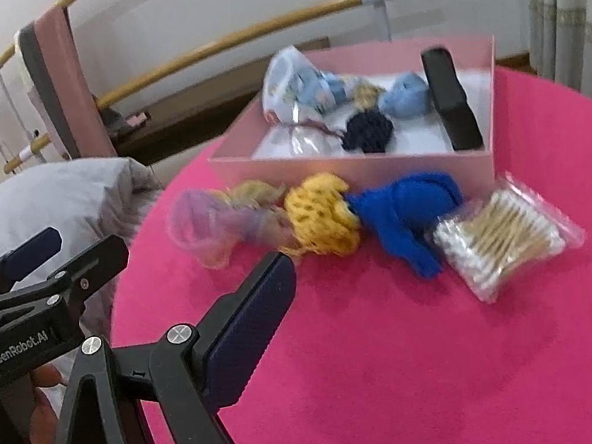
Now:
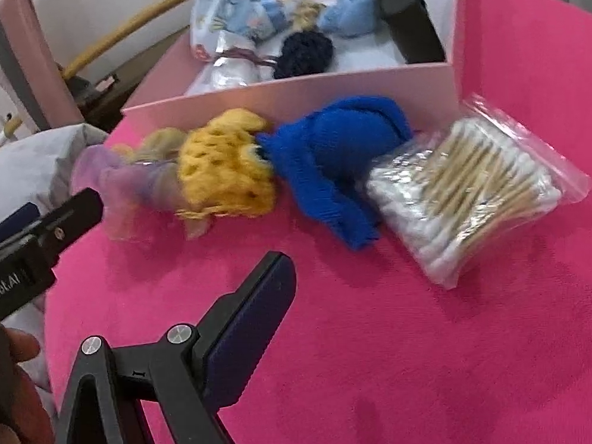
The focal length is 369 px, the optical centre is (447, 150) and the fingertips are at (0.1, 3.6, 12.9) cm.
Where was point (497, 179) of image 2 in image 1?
[524, 232]
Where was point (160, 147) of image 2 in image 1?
[254, 197]
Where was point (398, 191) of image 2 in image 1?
[457, 239]
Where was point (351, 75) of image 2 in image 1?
[418, 157]
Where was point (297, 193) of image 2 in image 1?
[384, 239]
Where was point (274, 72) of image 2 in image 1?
[343, 143]
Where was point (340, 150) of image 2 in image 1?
[416, 210]
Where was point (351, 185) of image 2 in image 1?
[422, 234]
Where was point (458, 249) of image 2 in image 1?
[498, 277]
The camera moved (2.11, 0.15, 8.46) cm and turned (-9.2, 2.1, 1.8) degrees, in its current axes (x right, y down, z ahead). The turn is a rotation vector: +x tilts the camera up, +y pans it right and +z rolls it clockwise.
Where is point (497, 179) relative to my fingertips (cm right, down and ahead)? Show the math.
Match in image 1: (524, 232)
Lens distortion: too large to triangulate
Depth by eye ~ 16.7 cm
Right of the camera = (x - centre x) * depth / focal length = (497 - 447) * 16.7 / 369 = 2.3 cm
Down from the camera = (y - centre y) * depth / focal length = (179 - 150) * 16.7 / 369 = 1.3 cm
Offset = (right, down, depth) - fingertips = (2.3, 1.3, 16.7) - (0.1, 3.6, 12.9) = (2.2, -2.3, 3.8) cm
Would the fingertips close on that exact spot? no
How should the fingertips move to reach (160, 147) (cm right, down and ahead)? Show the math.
Match in image 1: (254, 197)
Lens distortion: too large to triangulate
Depth by eye ~ 19.2 cm
Right of the camera ~ -19.3 cm
Down from the camera ~ -0.2 cm
Offset = (right, down, depth) - fingertips = (-19.3, -0.2, 19.2) - (0.1, 3.6, 12.9) = (-19.4, -3.8, 6.3) cm
Would the fingertips close on that exact spot? no
